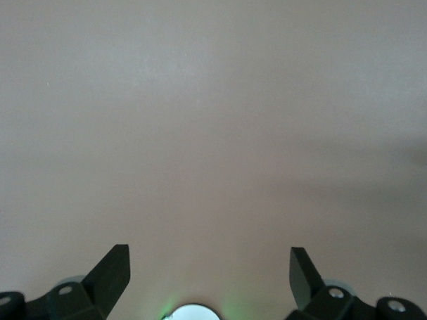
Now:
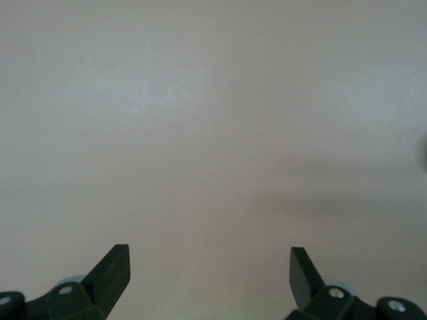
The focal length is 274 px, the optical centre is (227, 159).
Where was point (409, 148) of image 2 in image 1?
[422, 135]
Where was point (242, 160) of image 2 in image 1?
[244, 140]
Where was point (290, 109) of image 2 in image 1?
[297, 88]
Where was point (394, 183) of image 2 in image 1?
[402, 171]
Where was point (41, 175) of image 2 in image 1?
[40, 146]
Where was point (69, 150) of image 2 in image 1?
[69, 122]
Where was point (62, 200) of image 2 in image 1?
[61, 172]
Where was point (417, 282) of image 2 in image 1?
[416, 272]
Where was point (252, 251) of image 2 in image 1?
[250, 233]
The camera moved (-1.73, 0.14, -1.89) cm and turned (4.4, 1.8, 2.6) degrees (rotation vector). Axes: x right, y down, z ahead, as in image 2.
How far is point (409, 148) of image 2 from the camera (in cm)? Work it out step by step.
In image 1: (422, 135)
Lens distortion: small
With the camera's turn undone = (422, 135) rotated by (-4.4, -1.8, -2.6) degrees = (408, 148)
Disparity in x = 408 − 409 = -1 px, too small to triangulate
Depth ≈ 62.8 cm
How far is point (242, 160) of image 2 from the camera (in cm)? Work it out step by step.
In image 1: (244, 140)
Lens distortion: small
With the camera's turn undone = (244, 140) rotated by (-4.4, -1.8, -2.6) degrees = (235, 161)
Disparity in x = 235 − 242 = -7 px, too small to triangulate
Depth ≈ 63.7 cm
